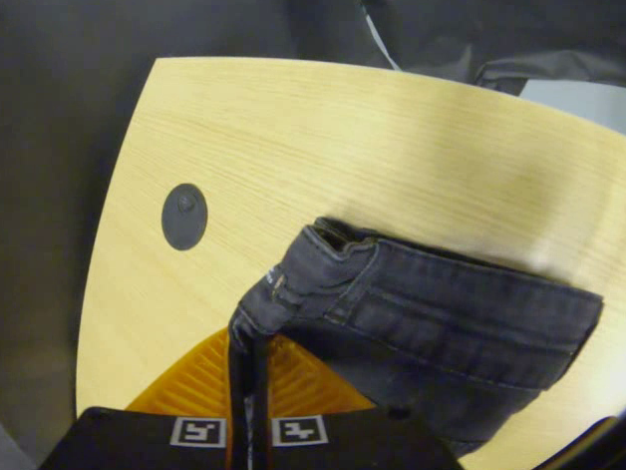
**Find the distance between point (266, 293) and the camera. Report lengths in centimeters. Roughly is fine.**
15 cm

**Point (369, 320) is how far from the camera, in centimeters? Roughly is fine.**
15 cm

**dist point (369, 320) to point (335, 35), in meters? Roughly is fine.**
0.62 m

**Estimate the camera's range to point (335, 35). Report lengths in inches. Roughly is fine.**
21 in

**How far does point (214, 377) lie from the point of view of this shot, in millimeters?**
103 mm

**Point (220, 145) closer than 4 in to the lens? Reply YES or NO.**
NO

